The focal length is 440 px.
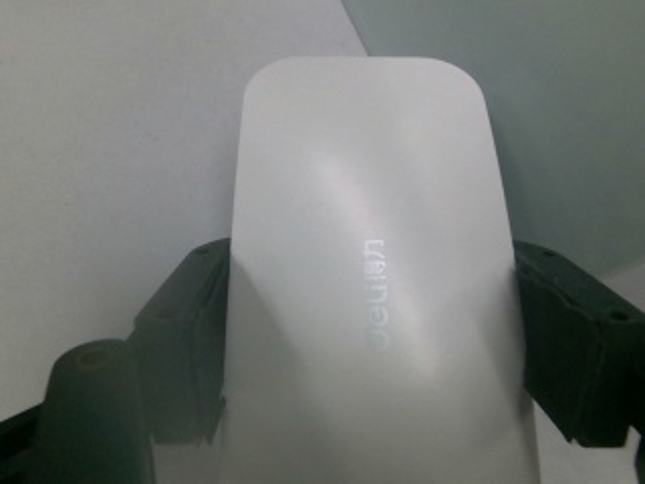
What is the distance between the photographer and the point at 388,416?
75 millimetres

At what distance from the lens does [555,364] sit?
74 millimetres

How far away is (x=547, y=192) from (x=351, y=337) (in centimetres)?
6.8

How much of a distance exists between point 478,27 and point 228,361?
110 mm

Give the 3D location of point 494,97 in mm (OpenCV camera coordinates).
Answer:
(48, -40, 121)

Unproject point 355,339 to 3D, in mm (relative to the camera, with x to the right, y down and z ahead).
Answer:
(6, 18, 79)

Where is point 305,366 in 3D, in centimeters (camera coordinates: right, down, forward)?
(-0.3, 2.2, 7.9)

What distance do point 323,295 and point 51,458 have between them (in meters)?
0.05

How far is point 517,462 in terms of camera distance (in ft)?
0.24

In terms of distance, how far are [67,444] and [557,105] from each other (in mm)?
117

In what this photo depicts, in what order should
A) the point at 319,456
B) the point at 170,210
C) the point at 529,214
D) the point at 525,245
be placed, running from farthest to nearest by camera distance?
1. the point at 170,210
2. the point at 529,214
3. the point at 525,245
4. the point at 319,456

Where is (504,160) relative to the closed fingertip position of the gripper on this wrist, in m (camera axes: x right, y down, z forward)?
(0.040, -0.031, 0.009)

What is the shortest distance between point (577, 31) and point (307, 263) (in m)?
0.08

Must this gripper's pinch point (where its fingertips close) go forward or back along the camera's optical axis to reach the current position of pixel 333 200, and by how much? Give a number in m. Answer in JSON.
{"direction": "back", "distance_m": 0.025}

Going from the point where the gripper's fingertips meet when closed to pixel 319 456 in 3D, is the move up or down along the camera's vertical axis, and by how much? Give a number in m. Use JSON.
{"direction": "down", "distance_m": 0.028}

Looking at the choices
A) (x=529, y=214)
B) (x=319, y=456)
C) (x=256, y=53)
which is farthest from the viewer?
(x=256, y=53)

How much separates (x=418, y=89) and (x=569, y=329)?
57 millimetres

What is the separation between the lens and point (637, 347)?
0.214 feet

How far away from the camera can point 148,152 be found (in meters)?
0.15

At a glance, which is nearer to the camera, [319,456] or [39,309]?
[319,456]

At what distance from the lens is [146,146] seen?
15.2 cm

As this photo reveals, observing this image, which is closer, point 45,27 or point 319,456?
point 319,456

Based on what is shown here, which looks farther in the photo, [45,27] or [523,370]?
[45,27]

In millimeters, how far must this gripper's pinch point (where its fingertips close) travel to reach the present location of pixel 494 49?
71

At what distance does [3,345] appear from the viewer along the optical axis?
5.01 inches

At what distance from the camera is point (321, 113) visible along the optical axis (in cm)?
9.3

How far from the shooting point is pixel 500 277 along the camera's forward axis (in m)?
0.08
